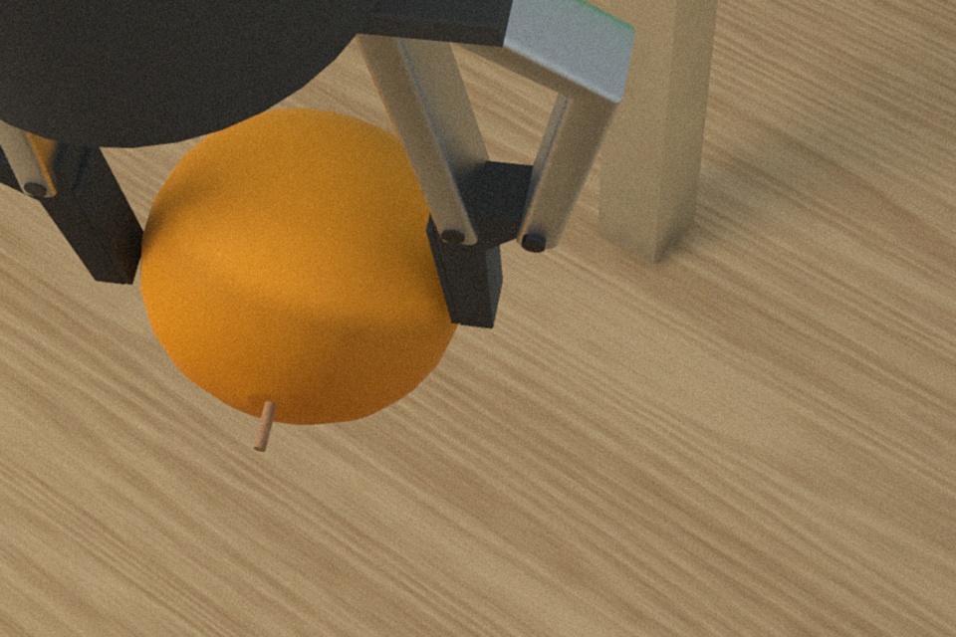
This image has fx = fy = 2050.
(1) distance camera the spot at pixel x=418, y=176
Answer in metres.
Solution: About 0.36 m.
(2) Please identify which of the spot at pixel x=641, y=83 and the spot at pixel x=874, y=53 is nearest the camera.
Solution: The spot at pixel x=641, y=83 is closer.
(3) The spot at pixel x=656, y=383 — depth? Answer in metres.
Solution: Approximately 1.67 m.
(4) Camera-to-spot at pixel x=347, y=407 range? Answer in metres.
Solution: Its depth is about 0.42 m.
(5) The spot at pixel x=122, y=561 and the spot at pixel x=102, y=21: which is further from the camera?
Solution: The spot at pixel x=122, y=561 lies farther out.
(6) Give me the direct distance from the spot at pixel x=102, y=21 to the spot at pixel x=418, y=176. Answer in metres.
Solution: That's roughly 0.09 m.
